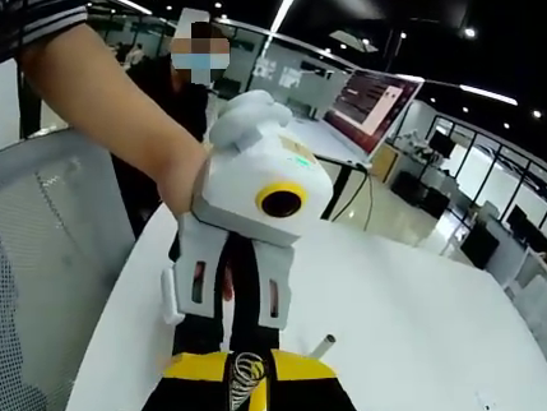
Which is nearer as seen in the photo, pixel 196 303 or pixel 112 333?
pixel 196 303

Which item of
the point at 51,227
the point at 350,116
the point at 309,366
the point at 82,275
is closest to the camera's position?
the point at 309,366

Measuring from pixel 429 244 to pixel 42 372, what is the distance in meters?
3.980

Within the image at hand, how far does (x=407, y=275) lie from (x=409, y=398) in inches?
13.13

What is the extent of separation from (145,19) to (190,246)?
18.705 ft

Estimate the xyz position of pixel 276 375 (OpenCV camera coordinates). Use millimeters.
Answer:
(2, 58, 80)

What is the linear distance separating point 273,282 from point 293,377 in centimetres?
9.4

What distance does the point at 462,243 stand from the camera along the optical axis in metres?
3.785

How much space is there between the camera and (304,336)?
30.4cm

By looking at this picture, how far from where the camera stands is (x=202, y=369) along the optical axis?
81 mm

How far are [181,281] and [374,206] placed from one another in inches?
153.43

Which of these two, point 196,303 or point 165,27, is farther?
point 165,27

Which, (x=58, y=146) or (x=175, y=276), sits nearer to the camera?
(x=175, y=276)

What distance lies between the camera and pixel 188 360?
3.40 inches

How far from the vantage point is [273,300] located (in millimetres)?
165

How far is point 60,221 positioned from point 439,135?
16.954ft

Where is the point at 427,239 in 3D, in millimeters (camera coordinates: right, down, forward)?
(2278, 423, 3490)

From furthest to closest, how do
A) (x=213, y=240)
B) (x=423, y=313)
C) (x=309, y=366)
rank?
(x=423, y=313), (x=213, y=240), (x=309, y=366)

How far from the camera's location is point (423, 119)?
5180 mm

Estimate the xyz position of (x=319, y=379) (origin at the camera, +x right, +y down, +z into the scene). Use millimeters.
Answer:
(17, 57, 76)

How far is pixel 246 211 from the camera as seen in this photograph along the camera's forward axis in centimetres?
15.2

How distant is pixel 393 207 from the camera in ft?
13.363

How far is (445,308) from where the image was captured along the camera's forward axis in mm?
485
